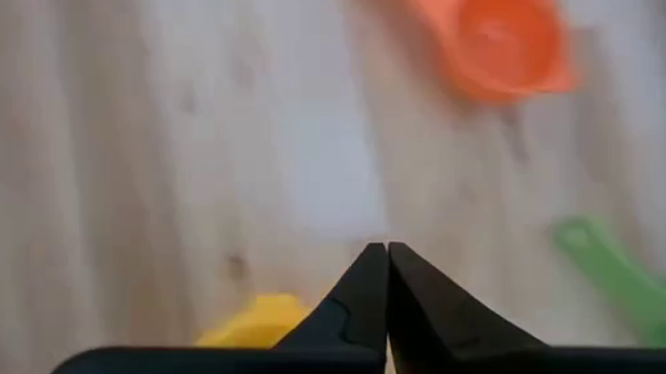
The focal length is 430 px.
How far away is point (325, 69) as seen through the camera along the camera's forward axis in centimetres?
20.8

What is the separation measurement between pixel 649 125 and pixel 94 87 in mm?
301

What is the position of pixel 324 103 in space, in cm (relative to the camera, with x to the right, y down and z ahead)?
(-0.4, -4.0, 20.6)

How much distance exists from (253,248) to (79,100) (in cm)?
9.6

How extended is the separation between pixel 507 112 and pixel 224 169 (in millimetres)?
151

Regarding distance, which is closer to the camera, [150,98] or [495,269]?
[150,98]

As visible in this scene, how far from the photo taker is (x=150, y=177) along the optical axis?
18.5 cm

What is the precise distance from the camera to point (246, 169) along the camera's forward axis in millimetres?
194

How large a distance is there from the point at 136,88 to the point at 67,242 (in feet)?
0.23

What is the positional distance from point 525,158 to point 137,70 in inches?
7.78

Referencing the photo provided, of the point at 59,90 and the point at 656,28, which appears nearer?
the point at 59,90

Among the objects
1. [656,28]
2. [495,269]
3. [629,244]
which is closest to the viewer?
[495,269]

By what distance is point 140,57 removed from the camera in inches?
7.44

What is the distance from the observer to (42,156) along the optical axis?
6.94 inches

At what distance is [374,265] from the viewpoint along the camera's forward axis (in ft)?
0.29

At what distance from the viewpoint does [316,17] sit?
210 millimetres

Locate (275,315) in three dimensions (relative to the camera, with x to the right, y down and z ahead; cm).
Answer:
(-2.5, 5.5, 18.5)

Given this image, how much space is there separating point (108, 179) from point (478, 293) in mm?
180

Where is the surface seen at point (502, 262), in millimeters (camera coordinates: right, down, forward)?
(88, 39, 219)

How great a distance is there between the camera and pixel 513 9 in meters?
0.21

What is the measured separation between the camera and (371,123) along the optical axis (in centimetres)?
21.1

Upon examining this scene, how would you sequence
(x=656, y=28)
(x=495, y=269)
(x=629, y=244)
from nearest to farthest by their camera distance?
(x=495, y=269), (x=629, y=244), (x=656, y=28)
